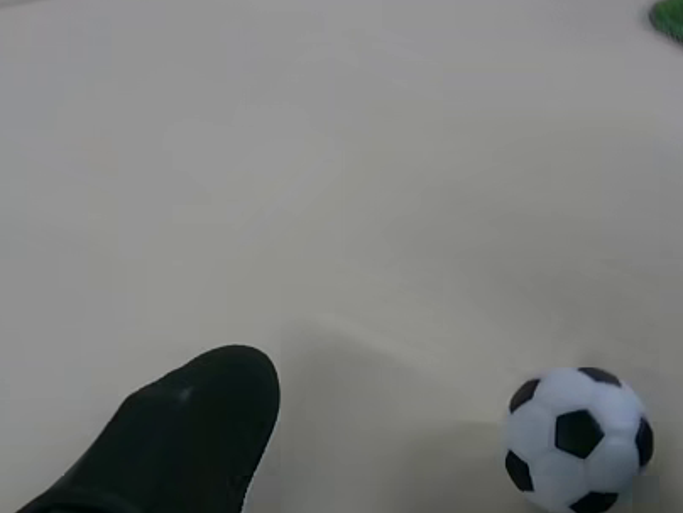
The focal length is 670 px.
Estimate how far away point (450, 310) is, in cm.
12.5
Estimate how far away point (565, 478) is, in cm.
9.2
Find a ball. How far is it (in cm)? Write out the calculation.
Position in the image: (580, 434)
Opposite edges: (506, 441), (653, 441)
Size in the image = 653 − 506 = 147 px
Real size ≈ 2.1 cm
Depth = focal length × real size / size in the image = 670 × 2.1 / 147 = 9.6 cm
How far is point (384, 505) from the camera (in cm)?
10.2
